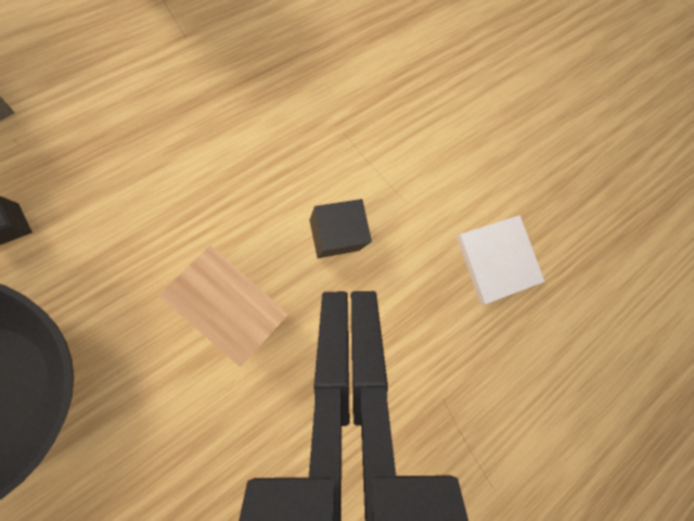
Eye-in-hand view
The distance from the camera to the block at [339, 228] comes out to 190 mm.
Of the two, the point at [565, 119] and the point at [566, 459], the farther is the point at [565, 119].
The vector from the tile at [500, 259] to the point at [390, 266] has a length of 76 mm.
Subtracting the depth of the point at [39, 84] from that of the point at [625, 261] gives 63 mm.
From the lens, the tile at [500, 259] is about 235 mm away.
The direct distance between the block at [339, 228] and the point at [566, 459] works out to 215 mm.
